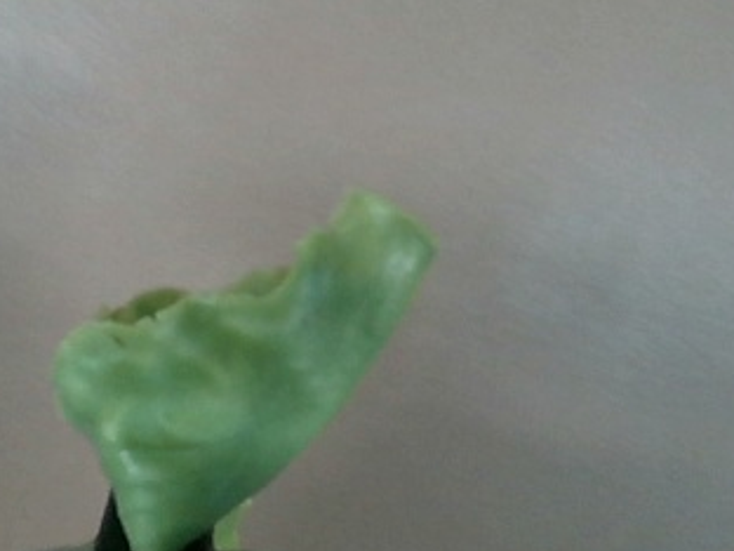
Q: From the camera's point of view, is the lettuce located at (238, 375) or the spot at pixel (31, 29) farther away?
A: The more distant is the spot at pixel (31, 29).
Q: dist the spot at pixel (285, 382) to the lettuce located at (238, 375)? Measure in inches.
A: Around 0.3 inches.
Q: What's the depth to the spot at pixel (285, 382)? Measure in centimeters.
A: Roughly 14.2 centimeters.
